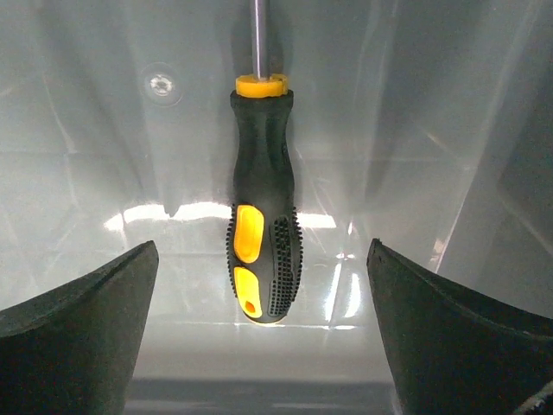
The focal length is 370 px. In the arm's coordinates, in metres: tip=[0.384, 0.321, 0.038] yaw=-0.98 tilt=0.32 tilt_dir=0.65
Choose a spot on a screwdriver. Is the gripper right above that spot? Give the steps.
Screwdriver: at (263, 223)
Going straight down, the gripper lands at: (261, 249)
Error right in the picture ~ 0.001 m
Error up in the picture ~ 0.020 m
Picture right, in the arm's axes = (cos(yaw), sin(yaw)) = (cos(-0.98), sin(-0.98)) = (0.557, -0.830)
Picture up, in the arm's axes = (-sin(yaw), cos(yaw)) = (0.830, 0.557)
Move = error right * picture right + error up * picture up = 0.001 * (0.557, -0.830) + 0.020 * (0.830, 0.557) = (0.017, 0.010) m
Goal = tip + move = (0.384, 0.321) + (0.017, 0.010) = (0.401, 0.331) m
Distance to move = sqrt(0.017**2 + 0.010**2) = 0.01972 m
Lined up (within 0.02 m)? 0.01972 < 0.02, so yes
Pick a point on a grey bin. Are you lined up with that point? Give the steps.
Grey bin: at (27, 173)
Going straight down, the gripper lands at: (261, 249)
Error right in the picture ~ -0.095 m
Error up in the picture ~ 0.026 m
Picture right, in the arm's axes = (cos(yaw), sin(yaw)) = (cos(-0.98), sin(-0.98)) = (0.557, -0.830)
Picture up, in the arm's axes = (-sin(yaw), cos(yaw)) = (0.830, 0.557)
Move = error right * picture right + error up * picture up = -0.095 * (0.557, -0.830) + 0.026 * (0.830, 0.557) = (-0.031, 0.093) m
Goal = tip + move = (0.384, 0.321) + (-0.031, 0.093) = (0.353, 0.414) m
Distance to move = sqrt((-0.031)**2 + 0.093**2) = 0.098 m
Lined up (within 0.02 m)? 0.098 >= 0.02, so no
